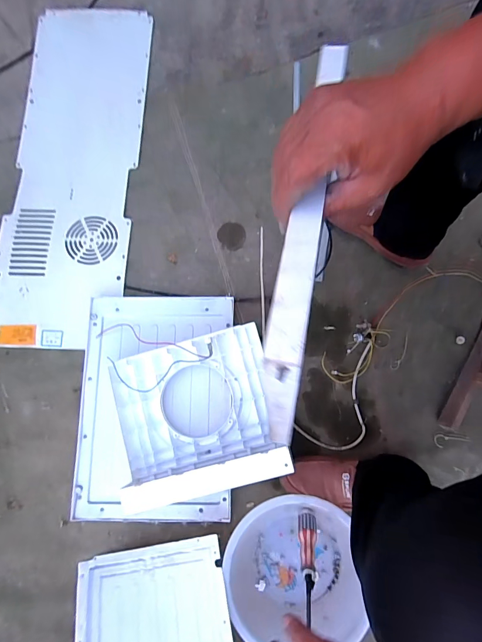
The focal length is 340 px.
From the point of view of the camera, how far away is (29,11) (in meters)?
1.002

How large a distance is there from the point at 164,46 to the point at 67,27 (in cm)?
23.1

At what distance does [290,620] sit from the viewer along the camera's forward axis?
358mm

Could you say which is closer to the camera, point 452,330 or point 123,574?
point 123,574

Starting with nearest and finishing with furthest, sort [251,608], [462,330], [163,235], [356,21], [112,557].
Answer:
[251,608] < [112,557] < [462,330] < [163,235] < [356,21]

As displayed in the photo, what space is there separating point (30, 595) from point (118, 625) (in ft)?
0.596

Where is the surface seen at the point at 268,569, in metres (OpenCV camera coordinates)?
(0.053, 0.472, 0.598)

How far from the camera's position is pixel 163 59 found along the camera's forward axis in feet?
2.926

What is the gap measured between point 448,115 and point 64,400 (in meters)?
0.746

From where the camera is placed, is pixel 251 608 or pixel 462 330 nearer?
pixel 251 608

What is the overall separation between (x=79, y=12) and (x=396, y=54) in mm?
787

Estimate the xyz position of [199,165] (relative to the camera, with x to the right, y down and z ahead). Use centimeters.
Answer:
(-9.4, -35.4, 84.1)

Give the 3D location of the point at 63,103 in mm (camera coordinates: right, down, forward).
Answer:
(-424, -515, 901)

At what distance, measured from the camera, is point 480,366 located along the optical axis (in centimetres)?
62.5

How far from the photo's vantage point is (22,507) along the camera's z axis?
65.3 cm

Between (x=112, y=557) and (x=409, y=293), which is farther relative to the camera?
(x=409, y=293)

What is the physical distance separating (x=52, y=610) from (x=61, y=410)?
0.366 meters

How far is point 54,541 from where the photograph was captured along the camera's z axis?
2.060ft

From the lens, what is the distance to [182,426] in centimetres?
63.6

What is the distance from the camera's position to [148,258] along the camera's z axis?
76.9cm

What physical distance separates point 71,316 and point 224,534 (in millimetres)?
538

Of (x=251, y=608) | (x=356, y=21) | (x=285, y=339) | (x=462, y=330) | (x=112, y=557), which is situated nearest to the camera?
(x=285, y=339)

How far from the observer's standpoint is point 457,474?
61.1 cm
